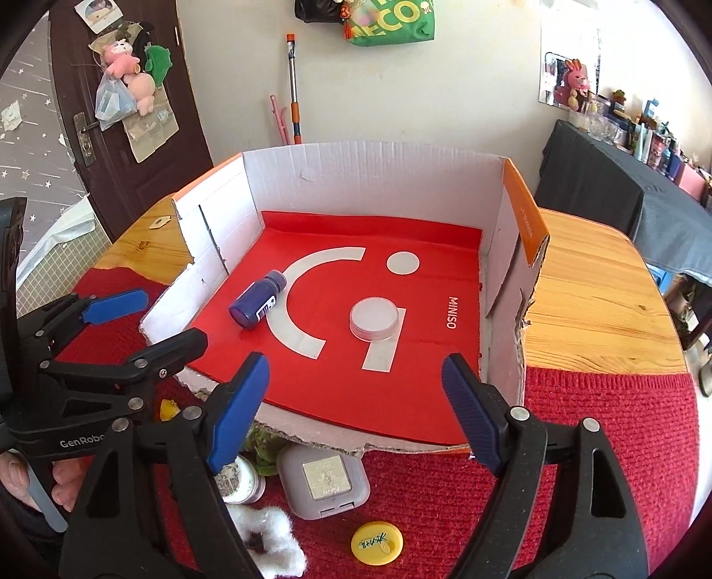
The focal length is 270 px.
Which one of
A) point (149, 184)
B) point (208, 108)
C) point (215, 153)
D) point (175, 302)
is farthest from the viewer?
point (215, 153)

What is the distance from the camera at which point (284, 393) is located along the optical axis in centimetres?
18.1

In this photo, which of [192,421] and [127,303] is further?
[127,303]

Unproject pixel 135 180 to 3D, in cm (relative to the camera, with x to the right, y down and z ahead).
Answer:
(-107.9, -51.7, 97.2)

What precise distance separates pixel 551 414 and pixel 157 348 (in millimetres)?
253

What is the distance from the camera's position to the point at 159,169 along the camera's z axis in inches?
43.09

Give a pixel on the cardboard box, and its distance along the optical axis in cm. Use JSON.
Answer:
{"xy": [378, 178], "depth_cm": 25.5}

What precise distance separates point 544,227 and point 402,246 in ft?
0.589

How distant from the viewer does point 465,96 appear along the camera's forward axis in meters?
0.859

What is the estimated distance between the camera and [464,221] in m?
0.250

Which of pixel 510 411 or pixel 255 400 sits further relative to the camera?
pixel 255 400

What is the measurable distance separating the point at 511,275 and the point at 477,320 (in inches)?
2.05

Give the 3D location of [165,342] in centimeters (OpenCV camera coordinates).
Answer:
(-9.7, 3.0, 11.6)

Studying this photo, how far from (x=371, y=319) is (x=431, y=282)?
0.242ft

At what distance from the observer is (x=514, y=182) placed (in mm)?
166

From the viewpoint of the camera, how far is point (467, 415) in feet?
0.265

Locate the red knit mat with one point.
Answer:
[645,438]

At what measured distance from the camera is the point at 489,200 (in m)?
0.224

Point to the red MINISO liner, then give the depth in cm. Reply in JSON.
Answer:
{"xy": [347, 388], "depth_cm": 18.1}

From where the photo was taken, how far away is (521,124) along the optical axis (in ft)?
2.782
